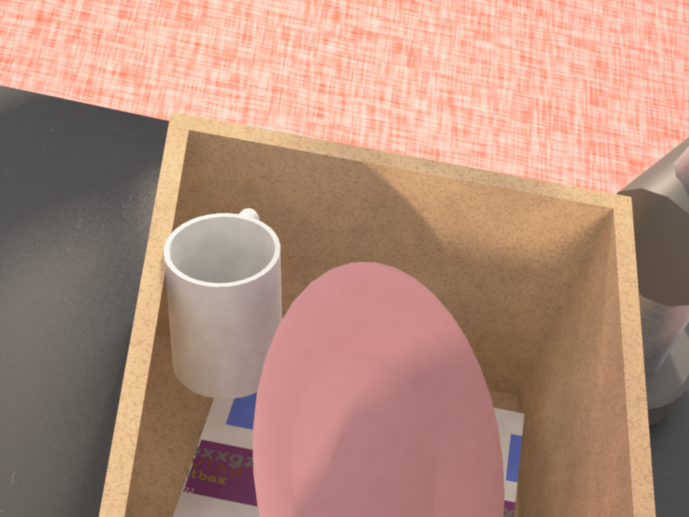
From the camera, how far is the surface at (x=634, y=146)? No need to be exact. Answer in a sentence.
The camera's distance to the surface at (x=634, y=146) comes out to 229 centimetres.
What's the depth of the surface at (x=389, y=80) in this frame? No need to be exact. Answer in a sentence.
The camera is separated from the surface at (x=389, y=80) by 227 centimetres.
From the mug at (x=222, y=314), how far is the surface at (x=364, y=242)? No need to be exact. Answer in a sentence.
From the mug at (x=222, y=314) to the surface at (x=364, y=242) it is 18 centimetres.
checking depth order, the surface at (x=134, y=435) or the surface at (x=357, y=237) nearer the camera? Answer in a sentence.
For the surface at (x=134, y=435) versus the surface at (x=357, y=237), closer to the camera is the surface at (x=134, y=435).
